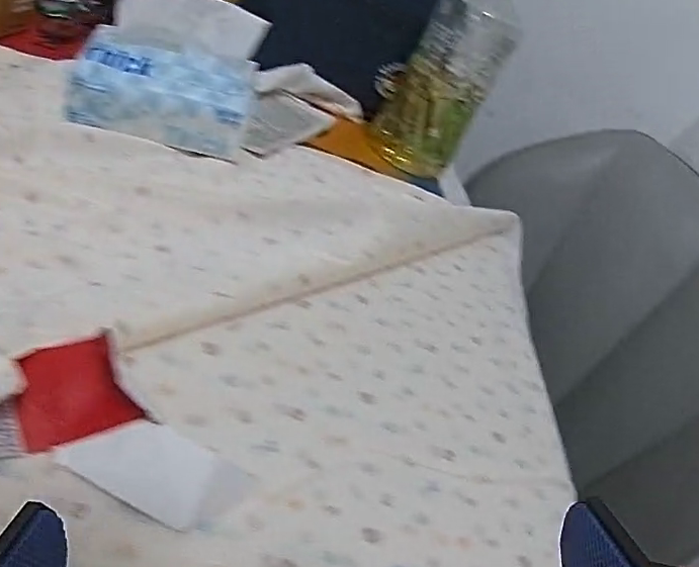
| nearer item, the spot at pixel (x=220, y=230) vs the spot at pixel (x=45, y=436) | The spot at pixel (x=45, y=436) |
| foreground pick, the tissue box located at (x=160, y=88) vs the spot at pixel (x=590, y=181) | The tissue box located at (x=160, y=88) |
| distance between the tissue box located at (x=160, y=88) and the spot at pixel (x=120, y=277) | 16.3 centimeters |
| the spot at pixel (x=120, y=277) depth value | 32.5 centimeters |
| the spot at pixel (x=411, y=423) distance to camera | 34.2 centimeters |
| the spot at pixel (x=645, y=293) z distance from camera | 63.6 centimeters |
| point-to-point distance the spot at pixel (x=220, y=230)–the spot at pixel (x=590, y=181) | 46.9 centimeters |
